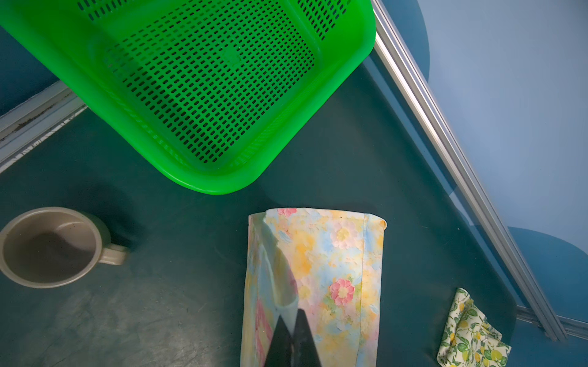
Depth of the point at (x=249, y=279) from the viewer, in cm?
Approx. 29.9 cm
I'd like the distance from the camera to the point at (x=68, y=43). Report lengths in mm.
Approx. 201 mm
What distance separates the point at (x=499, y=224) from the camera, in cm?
Approx. 48.0 cm
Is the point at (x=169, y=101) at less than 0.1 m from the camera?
No
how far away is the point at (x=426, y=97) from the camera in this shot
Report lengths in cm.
Approx. 38.1 cm
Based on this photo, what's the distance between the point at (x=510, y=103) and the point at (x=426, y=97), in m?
Approx. 0.126 m
